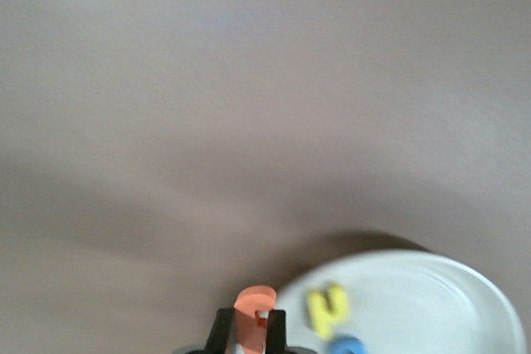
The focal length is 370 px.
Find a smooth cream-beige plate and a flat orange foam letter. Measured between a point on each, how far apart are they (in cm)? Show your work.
Smooth cream-beige plate: at (449, 351), depth ~ 26.4 cm
Flat orange foam letter: at (252, 319), depth ~ 15.4 cm
Gap in the image plane ~ 14.5 cm
Depth gap = 26.4 - 15.4 = 11.0 cm
Distance = sqrt(gap in the image plane**2 + depth gap**2) = sqrt(14.5**2 + 11.0**2) = 18.2 cm
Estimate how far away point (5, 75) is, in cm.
19.1
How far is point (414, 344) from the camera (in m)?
0.261
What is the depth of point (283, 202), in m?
0.226
